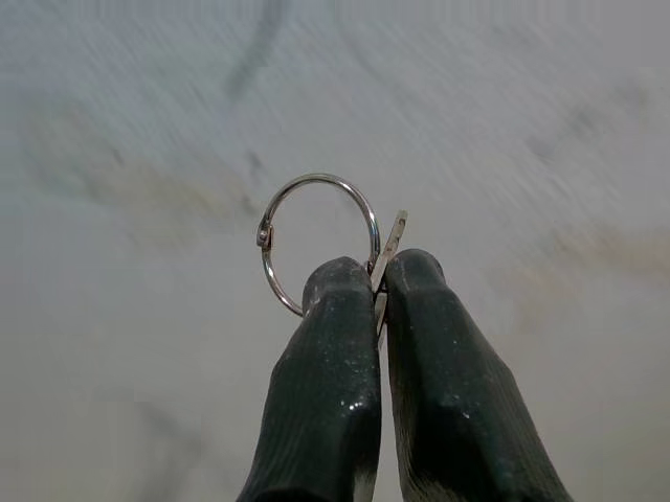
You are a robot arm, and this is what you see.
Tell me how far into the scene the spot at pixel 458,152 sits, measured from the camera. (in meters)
Depth: 0.207 meters.

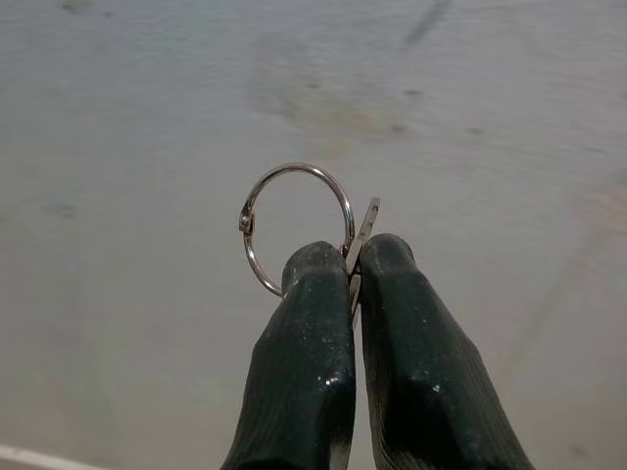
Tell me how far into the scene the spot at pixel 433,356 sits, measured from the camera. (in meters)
Depth: 0.059 meters.

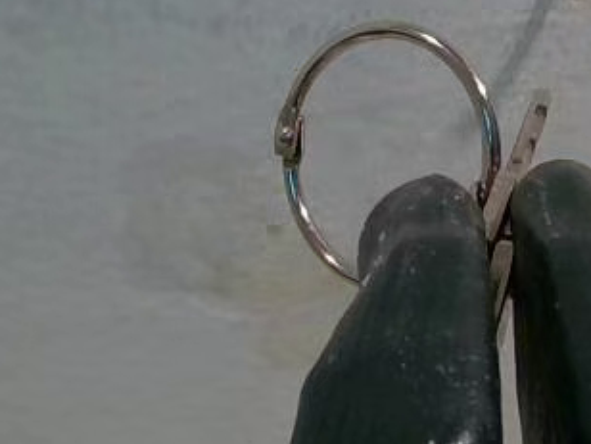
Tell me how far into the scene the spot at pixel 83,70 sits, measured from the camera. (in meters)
Depth: 0.235 meters.

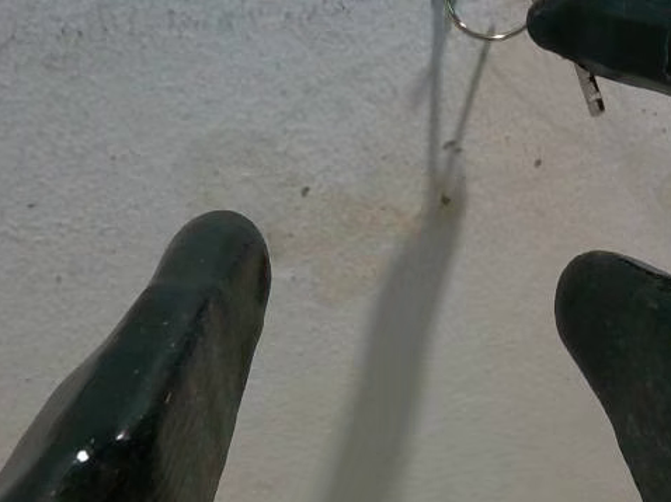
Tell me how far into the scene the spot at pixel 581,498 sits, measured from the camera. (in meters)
Depth: 0.396 meters.

